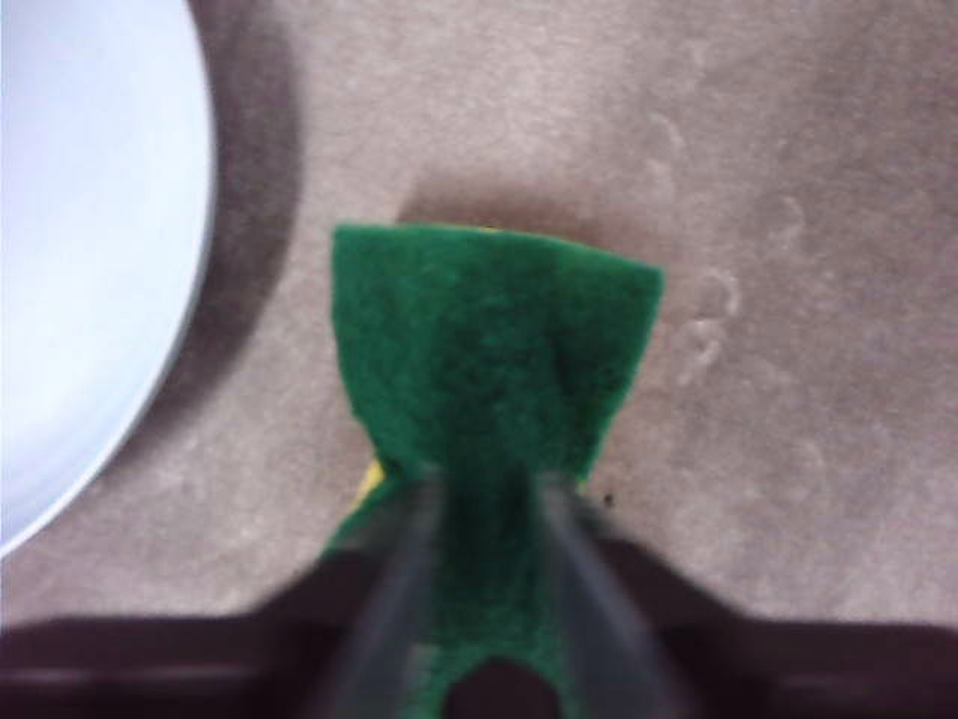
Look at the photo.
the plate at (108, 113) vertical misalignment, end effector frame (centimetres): up by 7
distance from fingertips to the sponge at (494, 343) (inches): 1
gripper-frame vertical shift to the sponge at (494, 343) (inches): up by 1
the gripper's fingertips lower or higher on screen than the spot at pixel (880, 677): higher
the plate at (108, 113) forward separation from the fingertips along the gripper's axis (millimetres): 56
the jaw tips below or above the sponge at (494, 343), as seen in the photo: below
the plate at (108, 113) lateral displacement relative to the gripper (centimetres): left by 9
